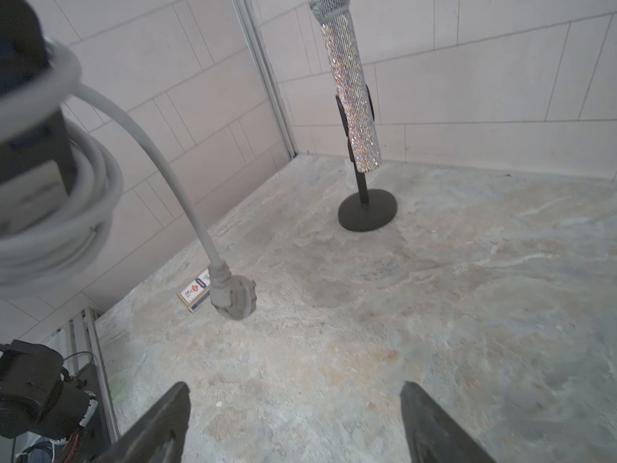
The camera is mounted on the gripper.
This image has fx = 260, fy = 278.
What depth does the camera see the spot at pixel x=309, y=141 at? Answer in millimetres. 819 millimetres
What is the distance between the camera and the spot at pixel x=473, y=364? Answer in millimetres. 289 millimetres
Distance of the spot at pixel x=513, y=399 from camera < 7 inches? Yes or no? no
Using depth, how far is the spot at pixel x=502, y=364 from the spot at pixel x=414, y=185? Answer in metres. 0.345 metres
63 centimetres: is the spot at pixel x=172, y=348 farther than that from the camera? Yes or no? no
